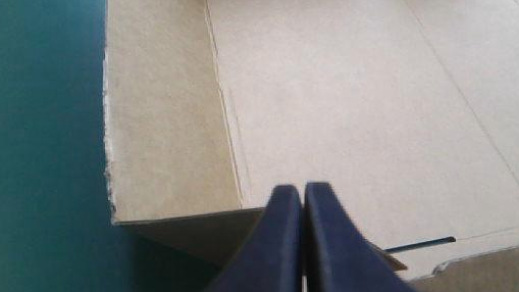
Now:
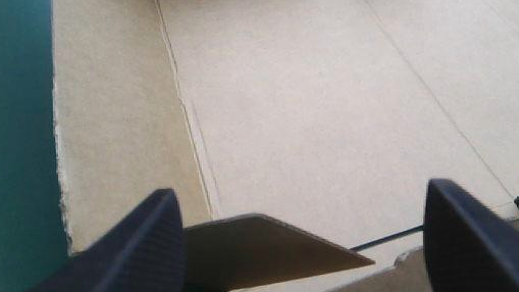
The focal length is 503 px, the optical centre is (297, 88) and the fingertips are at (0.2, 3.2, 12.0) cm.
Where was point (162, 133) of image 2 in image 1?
[201, 114]
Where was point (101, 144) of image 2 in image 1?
[145, 118]
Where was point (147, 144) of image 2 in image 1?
[187, 124]
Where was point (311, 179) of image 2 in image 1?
[342, 177]
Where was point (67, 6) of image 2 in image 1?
out of view
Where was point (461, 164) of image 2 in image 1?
[494, 181]
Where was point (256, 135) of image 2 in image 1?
[290, 127]
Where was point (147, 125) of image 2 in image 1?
[187, 105]
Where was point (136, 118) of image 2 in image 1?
[177, 97]
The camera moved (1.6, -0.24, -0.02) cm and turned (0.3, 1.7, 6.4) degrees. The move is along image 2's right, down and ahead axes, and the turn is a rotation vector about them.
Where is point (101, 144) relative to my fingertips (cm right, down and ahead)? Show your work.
In image 1: (145, 118)
Lens distortion: small
Corrected for the turn = (145, 118) rotated by (-0.3, -1.7, -6.4) degrees = (133, 139)
Parallax in x = 133 - 101 = 32 px
Pixels from centre = 133 - 297 = -164 px
Depth = (focal length * move right - pixels from centre * move ahead) / parallax = (503 * 1.6 - (-164) * (-0.02)) / 32 = (804.8 - 3.28) / 32 = 801.52 / 32 = 25.0 cm
Right of the camera = (x - centre x) * depth / focal length = (101 - 297) * 25.0 / 503 = -9.7 cm
Down from the camera = (y - centre y) * depth / focal length = (144 - 88) * 25.0 / 503 = 2.8 cm
Offset = (right, down, depth) - fingertips = (-9.7, 2.8, 25.0) - (0.2, 3.2, 12.0) = (-9.9, -0.4, 13.0) cm
Between the fingers? no
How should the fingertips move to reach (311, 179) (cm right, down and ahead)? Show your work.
In image 1: (342, 177)
Lens distortion: small
Corrected for the turn = (342, 177) rotated by (-0.3, -1.7, -6.4) degrees = (337, 175)
Parallax in x = 337 - 311 = 26 px
Pixels from centre = 337 - 297 = 40 px
Depth = (focal length * move right - pixels from centre * move ahead) / parallax = (503 * 1.6 - 40 * (-0.02)) / 26 = (804.8 - (-0.8)) / 26 = 805.6 / 26 = 31.0 cm
Right of the camera = (x - centre x) * depth / focal length = (311 - 297) * 31.0 / 503 = 0.9 cm
Down from the camera = (y - centre y) * depth / focal length = (179 - 88) * 31.0 / 503 = 5.6 cm
Offset = (right, down, depth) - fingertips = (0.9, 5.6, 31.0) - (0.2, 3.2, 12.0) = (0.7, 2.4, 19.0) cm
Between the fingers? no
